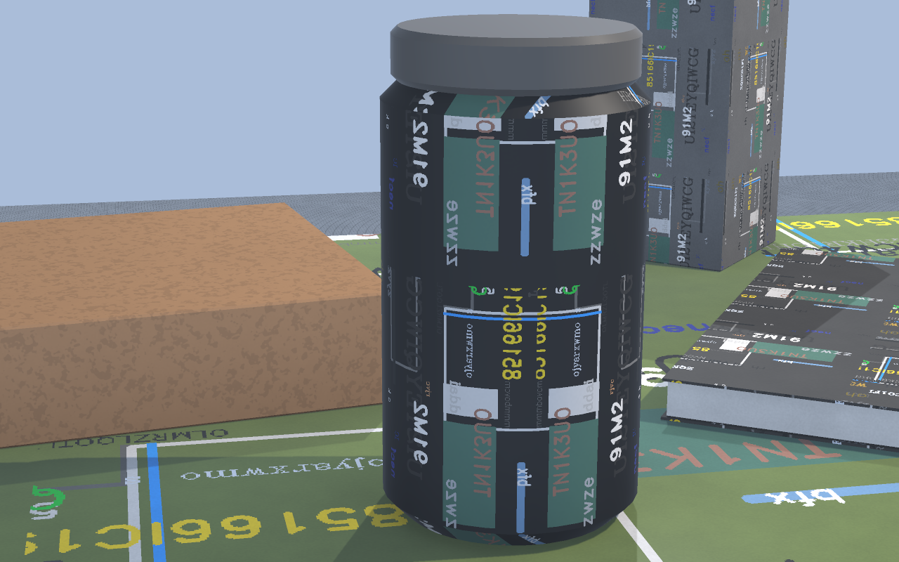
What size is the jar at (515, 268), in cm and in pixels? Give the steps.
Real size ≈ 14.9 cm
Edge pixels: (515, 14), (515, 544)
Size in the image = 544 - 14 = 530 px
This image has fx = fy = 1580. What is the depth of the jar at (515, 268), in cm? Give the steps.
Depth = focal length · real size / size in the image = 1580 · 14.9 / 530 = 44.4 cm
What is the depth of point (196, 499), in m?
0.473
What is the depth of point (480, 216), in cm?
41.2
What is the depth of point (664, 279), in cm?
72.4
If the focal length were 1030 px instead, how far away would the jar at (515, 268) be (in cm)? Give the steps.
Depth = focal length · real size / size in the image = 1030 · 14.9 / 530 = 29.0 cm
